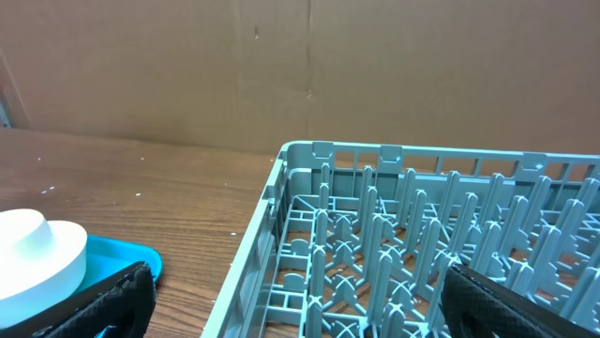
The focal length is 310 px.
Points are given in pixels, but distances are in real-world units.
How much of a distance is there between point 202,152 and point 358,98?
13.83 inches

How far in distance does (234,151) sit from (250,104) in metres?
0.11

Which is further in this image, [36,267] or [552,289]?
[552,289]

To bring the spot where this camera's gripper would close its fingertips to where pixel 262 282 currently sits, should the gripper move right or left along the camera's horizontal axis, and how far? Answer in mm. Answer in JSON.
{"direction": "left", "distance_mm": 30}

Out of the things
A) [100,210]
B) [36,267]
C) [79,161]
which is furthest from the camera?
[79,161]

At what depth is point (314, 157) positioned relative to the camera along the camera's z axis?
0.44m

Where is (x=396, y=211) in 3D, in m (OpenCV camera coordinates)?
(0.145, 0.064, 0.445)

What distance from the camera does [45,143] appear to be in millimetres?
722

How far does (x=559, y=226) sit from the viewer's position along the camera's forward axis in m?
0.34

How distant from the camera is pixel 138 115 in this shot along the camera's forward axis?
28.19 inches

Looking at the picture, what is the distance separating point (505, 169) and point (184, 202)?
483mm

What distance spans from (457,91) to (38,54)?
926mm

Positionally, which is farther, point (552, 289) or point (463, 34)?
point (463, 34)

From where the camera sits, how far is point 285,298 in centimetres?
29.1

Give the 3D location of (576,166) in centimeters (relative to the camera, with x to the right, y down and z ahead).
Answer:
(40.5, -0.2, 43.7)

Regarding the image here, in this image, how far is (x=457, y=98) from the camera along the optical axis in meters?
0.53

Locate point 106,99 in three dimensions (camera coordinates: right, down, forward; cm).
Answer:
(-45.6, -16.4, 72.1)

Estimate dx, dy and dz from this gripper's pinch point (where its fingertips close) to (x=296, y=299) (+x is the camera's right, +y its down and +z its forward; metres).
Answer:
(0.000, 0.091, 0.197)

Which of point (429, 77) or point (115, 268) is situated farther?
point (429, 77)

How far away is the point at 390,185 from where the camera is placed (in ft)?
1.45

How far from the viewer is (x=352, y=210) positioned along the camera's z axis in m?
0.45

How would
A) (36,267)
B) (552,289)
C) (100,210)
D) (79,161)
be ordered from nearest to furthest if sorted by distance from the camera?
1. (36,267)
2. (552,289)
3. (100,210)
4. (79,161)

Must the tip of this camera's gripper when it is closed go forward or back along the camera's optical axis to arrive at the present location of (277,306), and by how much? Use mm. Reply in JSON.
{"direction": "forward", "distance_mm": 201}

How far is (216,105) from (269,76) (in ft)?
0.46

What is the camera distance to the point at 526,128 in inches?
20.43

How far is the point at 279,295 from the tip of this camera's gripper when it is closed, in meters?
0.22

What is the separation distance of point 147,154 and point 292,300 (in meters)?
0.51
